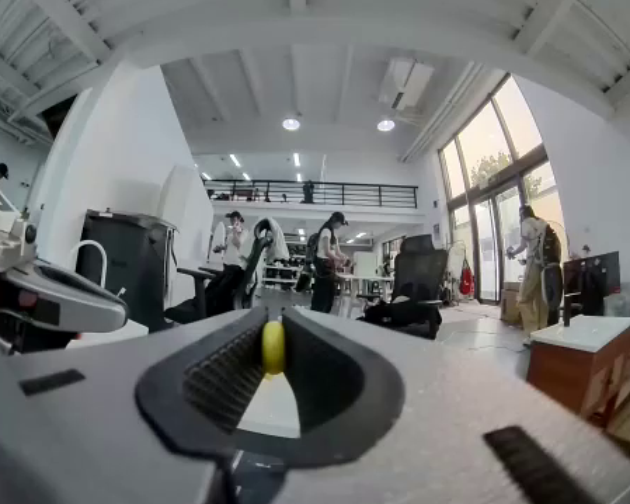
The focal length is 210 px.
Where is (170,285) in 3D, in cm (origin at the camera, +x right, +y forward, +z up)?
(-112.6, 146.7, -31.8)

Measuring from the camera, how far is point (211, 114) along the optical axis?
471.0cm

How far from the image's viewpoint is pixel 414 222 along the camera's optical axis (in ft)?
20.870

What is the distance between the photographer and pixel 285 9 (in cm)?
81.9

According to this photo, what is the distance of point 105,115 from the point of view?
33.12 inches

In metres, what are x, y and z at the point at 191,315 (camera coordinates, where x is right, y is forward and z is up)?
(-0.775, 1.238, -0.443)

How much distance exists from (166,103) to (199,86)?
2.304 m

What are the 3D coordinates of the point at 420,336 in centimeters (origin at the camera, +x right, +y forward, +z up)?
(71.7, 141.8, -58.7)

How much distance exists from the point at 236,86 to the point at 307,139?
2503mm

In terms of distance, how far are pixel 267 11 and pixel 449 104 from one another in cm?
455.9

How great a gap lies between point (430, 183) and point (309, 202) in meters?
3.602

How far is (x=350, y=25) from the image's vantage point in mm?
898

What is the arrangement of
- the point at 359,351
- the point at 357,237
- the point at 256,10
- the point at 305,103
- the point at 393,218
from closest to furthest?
the point at 359,351, the point at 256,10, the point at 305,103, the point at 393,218, the point at 357,237

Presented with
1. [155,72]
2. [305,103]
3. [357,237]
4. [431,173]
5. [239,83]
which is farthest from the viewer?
[357,237]

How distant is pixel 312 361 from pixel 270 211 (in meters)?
6.268

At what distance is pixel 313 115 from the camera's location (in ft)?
16.650

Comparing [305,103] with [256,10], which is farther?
[305,103]

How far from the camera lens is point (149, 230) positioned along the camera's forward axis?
3.760 ft

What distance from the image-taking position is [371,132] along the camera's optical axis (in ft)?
18.678

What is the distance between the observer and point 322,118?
5196mm

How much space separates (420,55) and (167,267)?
5537mm

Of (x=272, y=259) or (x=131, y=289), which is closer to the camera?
(x=131, y=289)

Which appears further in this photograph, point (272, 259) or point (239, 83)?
point (239, 83)
